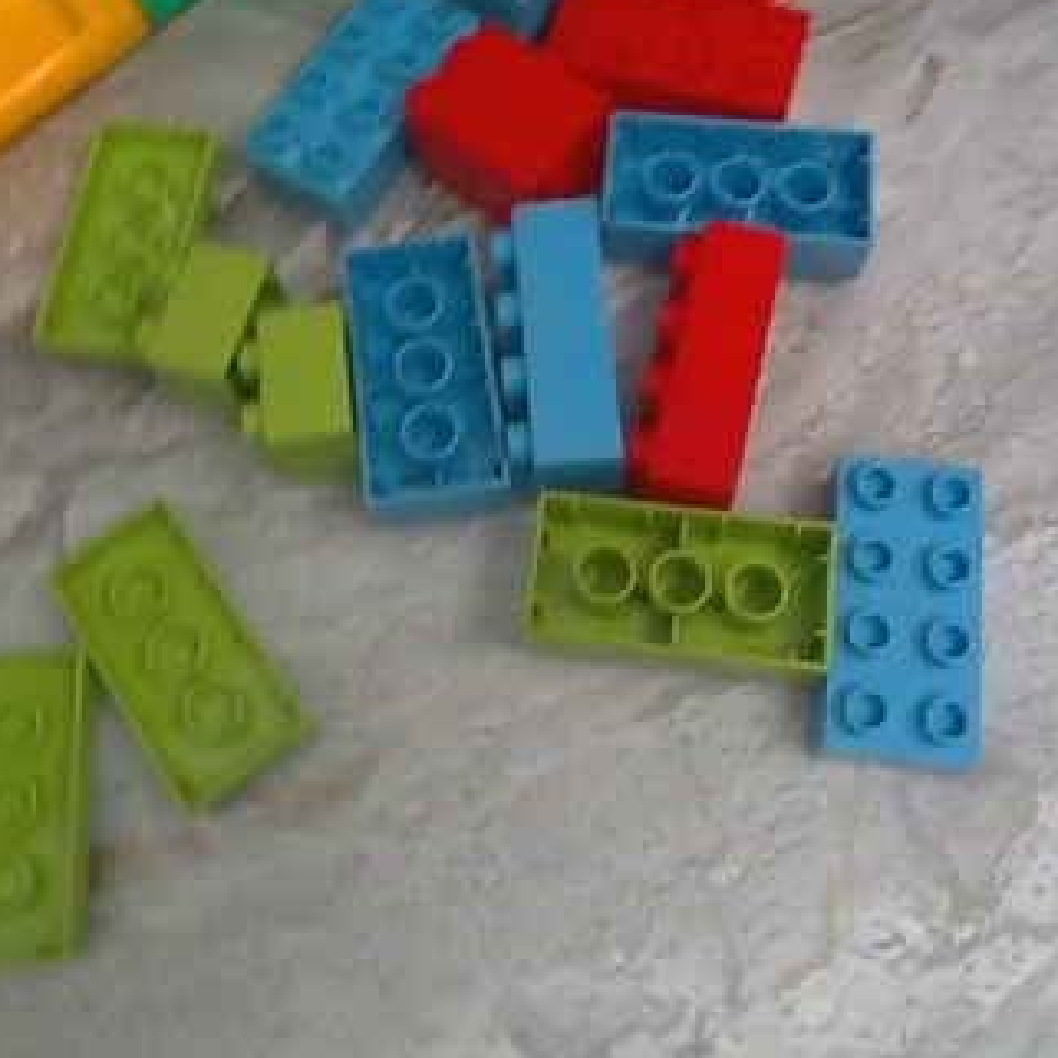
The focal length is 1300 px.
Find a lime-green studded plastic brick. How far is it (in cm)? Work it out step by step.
Location: (205, 700)
Edge pixels: (117, 698), (240, 616)
Span in the image = sqrt((240 - 117)**2 + (698 - 616)**2) = 148 px
True span ~ 3.1 cm
Distance from the camera = focal length * true span / span in the image = 1300 * 3.1 / 148 = 27.2 cm
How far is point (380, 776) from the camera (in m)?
0.281
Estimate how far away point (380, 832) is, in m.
0.276
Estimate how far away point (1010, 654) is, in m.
0.285
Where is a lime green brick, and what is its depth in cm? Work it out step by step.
Location: (294, 364)
Edge pixels: (288, 307), (303, 475)
Span in the image = sqrt((303 - 288)**2 + (475 - 307)**2) = 169 px
True span ~ 3.8 cm
Distance from the camera = focal length * true span / span in the image = 1300 * 3.8 / 169 = 29.2 cm
